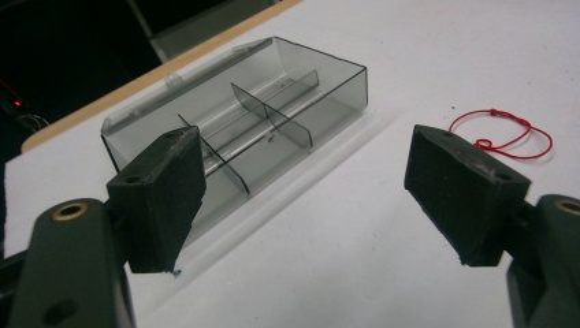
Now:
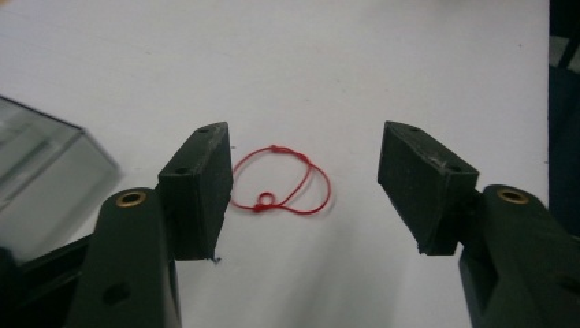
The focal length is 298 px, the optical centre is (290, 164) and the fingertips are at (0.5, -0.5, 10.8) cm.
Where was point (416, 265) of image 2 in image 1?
out of view
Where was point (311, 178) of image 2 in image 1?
[528, 136]
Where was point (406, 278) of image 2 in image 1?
out of view
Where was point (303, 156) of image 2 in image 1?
[523, 120]
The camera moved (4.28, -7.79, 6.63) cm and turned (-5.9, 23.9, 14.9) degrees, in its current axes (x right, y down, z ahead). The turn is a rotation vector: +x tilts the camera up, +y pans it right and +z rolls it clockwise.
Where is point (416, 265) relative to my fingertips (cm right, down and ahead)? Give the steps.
In image 1: out of view, so can't triangulate
Estimated depth ≈ 14.1 cm
Right of the camera = (x - centre x) · depth / focal length = (416 - 290) · 14.1 / 298 = 6.0 cm
Down from the camera = (y - centre y) · depth / focal length = (265 - 164) · 14.1 / 298 = 4.8 cm
Offset = (right, down, depth) - fingertips = (6.0, 4.8, 14.1) - (0.5, -0.5, 10.8) = (5.5, 5.3, 3.3) cm
Between the fingers? no
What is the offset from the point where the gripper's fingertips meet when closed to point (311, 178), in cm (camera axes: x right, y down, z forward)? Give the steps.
In image 1: (528, 136)
Lens distortion: small
With the camera's turn undone = (528, 136) rotated by (5.9, -23.9, -14.9) degrees = (357, 77)
Shift in y = 77 - 178 = -101 px
Pixels from centre = 77 - 164 = -87 px
Depth = (focal length · move down - pixels from centre · move ahead) / shift = (298 · (-7.79) - (-87) · 6.63) / (-101) = (-2321.42 - (-576.81)) / (-101) = -1744.61 / (-101) = 17.3 cm
Right of the camera = (x - centre x) · depth / focal length = (311 - 290) · 17.3 / 298 = 1.2 cm
Down from the camera = (y - centre y) · depth / focal length = (178 - 164) · 17.3 / 298 = 0.8 cm
Offset = (right, down, depth) - fingertips = (1.2, 0.8, 17.3) - (0.5, -0.5, 10.8) = (0.7, 1.3, 6.5) cm
Between the fingers? no
